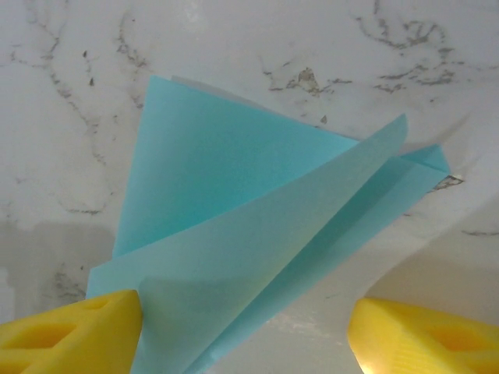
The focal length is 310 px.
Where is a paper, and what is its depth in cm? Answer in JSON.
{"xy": [248, 200], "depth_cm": 9.1}
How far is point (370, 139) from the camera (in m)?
0.08
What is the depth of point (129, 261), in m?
0.10
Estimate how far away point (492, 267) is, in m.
0.08
